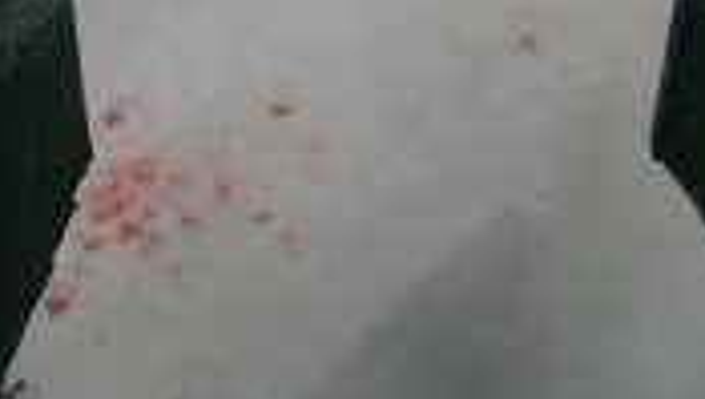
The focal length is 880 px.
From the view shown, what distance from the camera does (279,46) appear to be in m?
0.163

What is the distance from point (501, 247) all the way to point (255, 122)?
4.9 cm

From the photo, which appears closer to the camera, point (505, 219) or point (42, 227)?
point (42, 227)

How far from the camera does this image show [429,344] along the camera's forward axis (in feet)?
0.437

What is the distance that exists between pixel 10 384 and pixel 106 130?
47mm

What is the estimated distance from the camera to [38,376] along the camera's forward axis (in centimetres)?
14.3

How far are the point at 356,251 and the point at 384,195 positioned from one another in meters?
0.011

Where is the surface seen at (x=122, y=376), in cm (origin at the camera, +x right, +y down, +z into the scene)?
(-3.6, 2.7, 14.0)

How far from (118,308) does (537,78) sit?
0.080 m

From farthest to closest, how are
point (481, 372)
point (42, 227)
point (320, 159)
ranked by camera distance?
point (320, 159) > point (481, 372) > point (42, 227)

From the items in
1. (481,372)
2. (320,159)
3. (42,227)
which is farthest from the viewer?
(320,159)

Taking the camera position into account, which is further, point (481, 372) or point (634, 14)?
point (634, 14)

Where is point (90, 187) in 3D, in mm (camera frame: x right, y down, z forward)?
(-47, -2, 157)

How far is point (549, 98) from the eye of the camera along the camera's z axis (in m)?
0.148

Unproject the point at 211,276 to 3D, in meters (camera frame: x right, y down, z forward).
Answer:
(-0.023, 0.012, 0.145)

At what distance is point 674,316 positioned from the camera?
12.9 centimetres

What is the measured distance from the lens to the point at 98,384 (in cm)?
14.0

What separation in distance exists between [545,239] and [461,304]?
1.6cm

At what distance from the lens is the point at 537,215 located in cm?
13.9

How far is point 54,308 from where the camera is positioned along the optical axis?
14.7cm

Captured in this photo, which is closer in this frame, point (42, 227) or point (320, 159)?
point (42, 227)

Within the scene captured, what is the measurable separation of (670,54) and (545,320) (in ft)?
0.149

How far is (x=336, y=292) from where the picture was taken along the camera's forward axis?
13.9 cm
